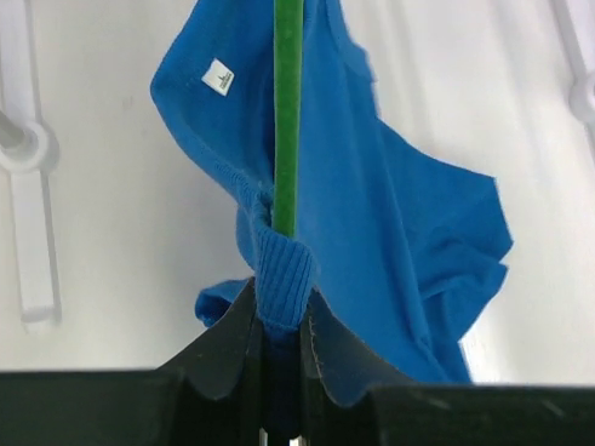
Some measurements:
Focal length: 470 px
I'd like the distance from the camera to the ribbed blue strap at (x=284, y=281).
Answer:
Judging by eye, the ribbed blue strap at (x=284, y=281) is 10.5 cm from the camera.
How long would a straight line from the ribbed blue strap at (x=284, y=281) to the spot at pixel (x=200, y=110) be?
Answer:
The real-world distance between the ribbed blue strap at (x=284, y=281) and the spot at pixel (x=200, y=110) is approximately 10.2 cm.
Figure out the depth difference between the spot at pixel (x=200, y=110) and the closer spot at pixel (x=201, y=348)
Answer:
The camera's distance to the spot at pixel (x=200, y=110) is greater than its distance to the spot at pixel (x=201, y=348) by 9.5 cm.
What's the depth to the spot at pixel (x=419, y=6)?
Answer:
From the lens, the spot at pixel (x=419, y=6) is about 56.9 cm away.
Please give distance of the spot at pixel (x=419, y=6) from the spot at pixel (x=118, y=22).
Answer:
From the spot at pixel (x=419, y=6) to the spot at pixel (x=118, y=22) it is 35.3 cm.
